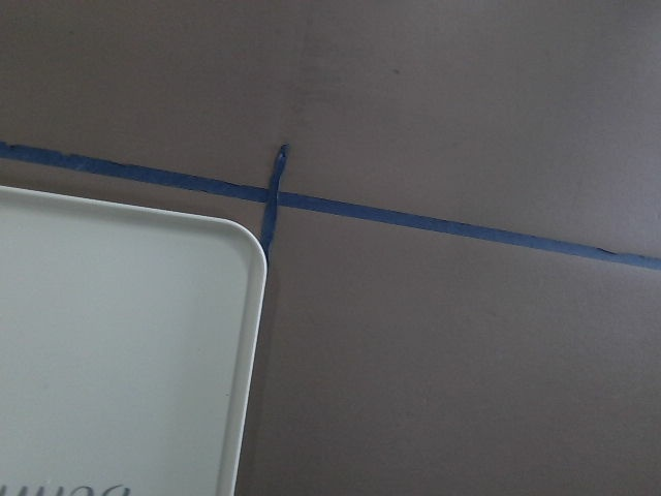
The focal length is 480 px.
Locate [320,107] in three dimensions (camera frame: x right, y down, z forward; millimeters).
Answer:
(-7, -103, 348)

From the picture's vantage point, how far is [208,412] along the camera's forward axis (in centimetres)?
32.4

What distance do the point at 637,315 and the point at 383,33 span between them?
0.329m

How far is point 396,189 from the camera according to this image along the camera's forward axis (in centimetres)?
36.4

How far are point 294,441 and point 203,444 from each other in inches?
2.49

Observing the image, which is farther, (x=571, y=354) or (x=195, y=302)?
(x=571, y=354)

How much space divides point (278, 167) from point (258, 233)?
0.158ft

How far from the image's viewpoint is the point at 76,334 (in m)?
0.303

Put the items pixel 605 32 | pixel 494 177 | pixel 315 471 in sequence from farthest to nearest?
pixel 605 32 > pixel 494 177 > pixel 315 471

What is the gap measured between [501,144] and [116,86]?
288 millimetres

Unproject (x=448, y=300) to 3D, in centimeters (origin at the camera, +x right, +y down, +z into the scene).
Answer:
(9.2, 3.9, 37.6)

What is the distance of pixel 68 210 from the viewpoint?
301 millimetres

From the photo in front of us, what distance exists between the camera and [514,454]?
0.393 meters

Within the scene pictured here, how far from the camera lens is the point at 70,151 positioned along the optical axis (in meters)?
0.304

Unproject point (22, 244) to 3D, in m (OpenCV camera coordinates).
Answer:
(-0.190, -0.004, 0.295)

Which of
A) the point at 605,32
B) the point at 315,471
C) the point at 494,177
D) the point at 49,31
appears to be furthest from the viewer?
the point at 605,32

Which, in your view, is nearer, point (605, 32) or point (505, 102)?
point (505, 102)

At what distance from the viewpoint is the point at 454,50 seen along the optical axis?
377 millimetres

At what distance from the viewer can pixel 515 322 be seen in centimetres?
39.3

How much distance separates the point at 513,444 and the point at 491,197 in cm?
20.2

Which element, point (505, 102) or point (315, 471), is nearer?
point (315, 471)

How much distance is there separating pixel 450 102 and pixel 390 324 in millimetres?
179

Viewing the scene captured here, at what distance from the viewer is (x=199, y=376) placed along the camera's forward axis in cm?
32.2
